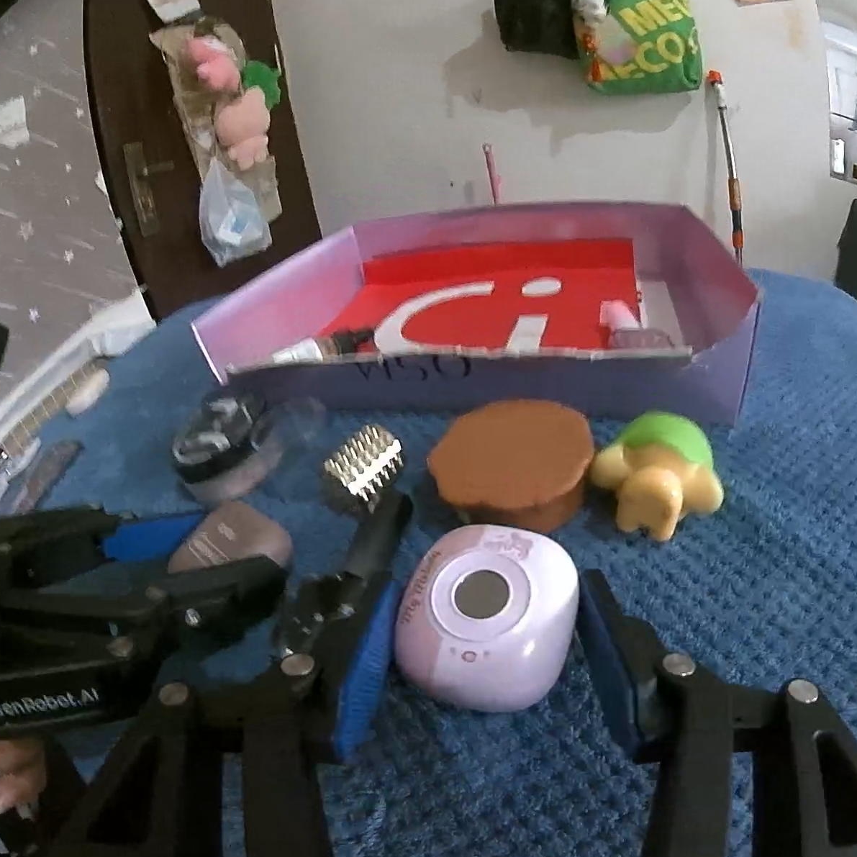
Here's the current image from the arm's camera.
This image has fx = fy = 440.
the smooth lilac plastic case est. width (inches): 2
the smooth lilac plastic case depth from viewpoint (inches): 4
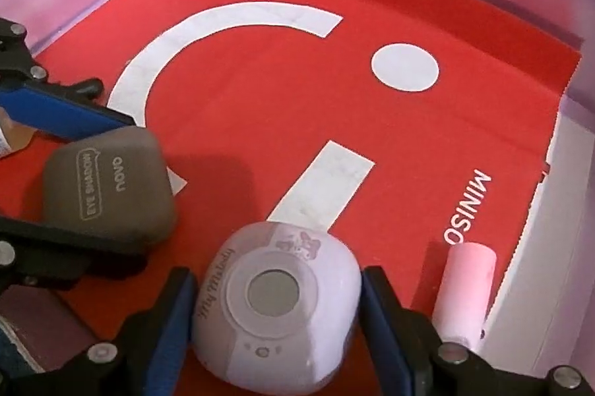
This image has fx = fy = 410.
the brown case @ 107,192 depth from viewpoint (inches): 5
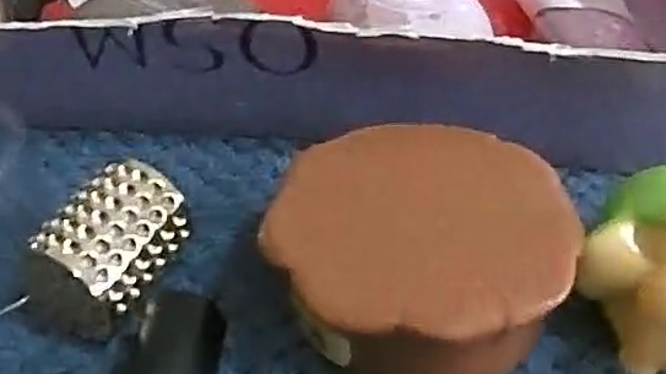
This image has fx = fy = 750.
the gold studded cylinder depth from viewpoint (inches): 6
